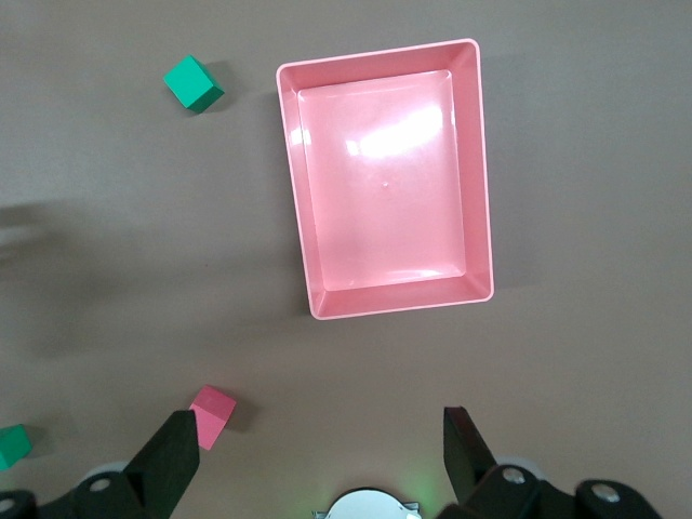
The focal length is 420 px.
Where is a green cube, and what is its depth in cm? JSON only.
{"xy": [190, 81], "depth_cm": 54.6}
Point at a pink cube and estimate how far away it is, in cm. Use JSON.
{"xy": [212, 406], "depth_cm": 65.6}
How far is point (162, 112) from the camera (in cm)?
60.1
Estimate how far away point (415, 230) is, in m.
0.628
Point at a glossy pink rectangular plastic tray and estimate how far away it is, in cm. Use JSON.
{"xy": [383, 127], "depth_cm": 59.7}
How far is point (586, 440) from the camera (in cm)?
69.8
